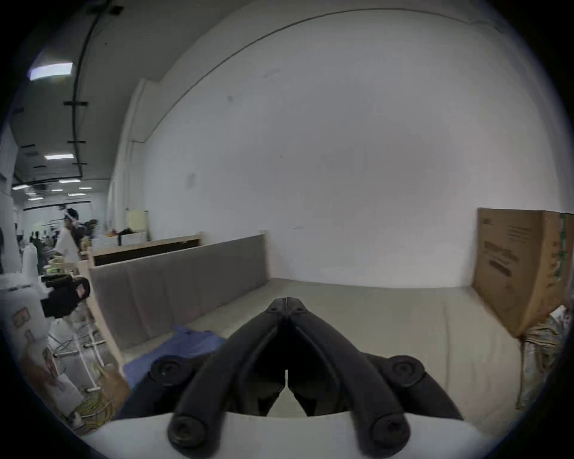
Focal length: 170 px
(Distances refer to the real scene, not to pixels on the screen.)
How far apart, point to point, are point x=206, y=347 and point x=189, y=281? No need to be exact. Tell me briefly. They're about 1 foot apart.
Out of point x=184, y=160 and point x=265, y=184, which is closer in? Tell me briefly. It's point x=265, y=184.
Range to point x=229, y=212? No need to be exact. Tell me briefly. About 5 feet from the camera.
Tell me how far into the scene point x=224, y=154 sits, measured from the camera. No need to be exact. Tell me briefly. Around 5 feet.
Looking at this photo, would you say point x=206, y=347 is nearer to the camera than point x=189, y=281? Yes.
